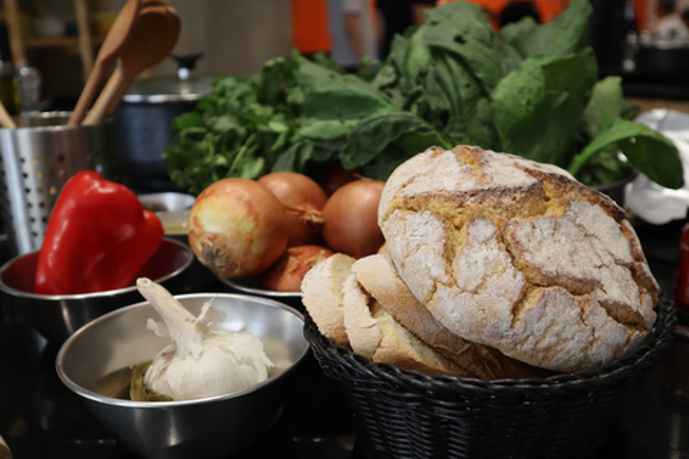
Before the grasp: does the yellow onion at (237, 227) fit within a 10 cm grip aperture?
yes
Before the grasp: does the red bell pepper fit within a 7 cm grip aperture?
no
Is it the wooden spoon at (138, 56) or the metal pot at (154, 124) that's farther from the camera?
the metal pot
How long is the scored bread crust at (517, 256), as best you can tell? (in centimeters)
21 cm
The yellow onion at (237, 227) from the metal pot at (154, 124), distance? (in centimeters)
40 cm
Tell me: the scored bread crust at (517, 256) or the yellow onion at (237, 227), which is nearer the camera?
the scored bread crust
